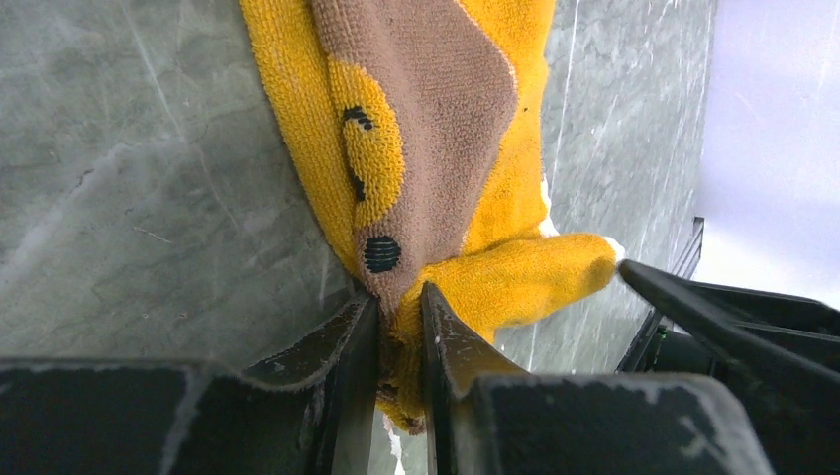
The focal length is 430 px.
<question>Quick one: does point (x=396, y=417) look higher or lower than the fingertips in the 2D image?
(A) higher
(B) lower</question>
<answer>B</answer>
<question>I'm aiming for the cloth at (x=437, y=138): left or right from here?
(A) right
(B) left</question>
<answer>A</answer>
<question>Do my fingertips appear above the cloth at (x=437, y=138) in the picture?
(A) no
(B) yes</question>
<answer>A</answer>
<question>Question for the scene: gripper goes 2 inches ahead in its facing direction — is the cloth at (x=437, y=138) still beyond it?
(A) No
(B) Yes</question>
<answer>A</answer>
